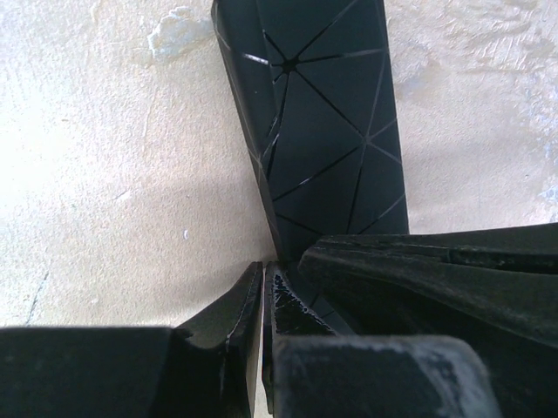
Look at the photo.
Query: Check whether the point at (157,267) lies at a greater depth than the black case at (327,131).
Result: yes
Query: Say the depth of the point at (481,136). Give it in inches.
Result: approximately 7.0 in
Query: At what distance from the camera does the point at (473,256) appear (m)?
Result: approximately 0.080 m
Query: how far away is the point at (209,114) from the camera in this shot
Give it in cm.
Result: approximately 13.2 cm
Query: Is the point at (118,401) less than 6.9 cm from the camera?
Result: yes
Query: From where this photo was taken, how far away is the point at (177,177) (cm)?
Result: approximately 13.4 cm
